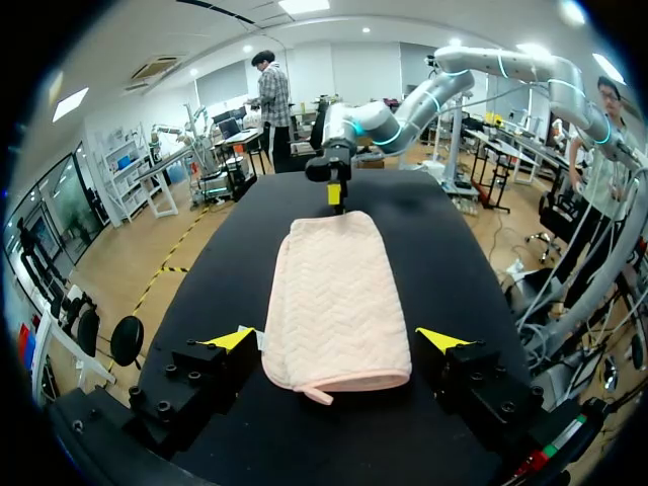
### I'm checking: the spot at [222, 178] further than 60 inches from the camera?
Yes.

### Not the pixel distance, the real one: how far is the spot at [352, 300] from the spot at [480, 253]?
approx 12.7 inches

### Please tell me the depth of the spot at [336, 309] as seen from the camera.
Approximately 11.7 inches.

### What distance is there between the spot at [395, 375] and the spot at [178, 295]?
Estimated: 16.9 inches.

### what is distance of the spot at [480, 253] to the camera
It's roughly 15.7 inches from the lens.

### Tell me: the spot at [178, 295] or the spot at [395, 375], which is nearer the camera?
It looks like the spot at [395, 375] is nearer.

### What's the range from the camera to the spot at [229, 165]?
It's 87.9 inches away.

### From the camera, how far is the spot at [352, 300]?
12.1 inches from the camera.

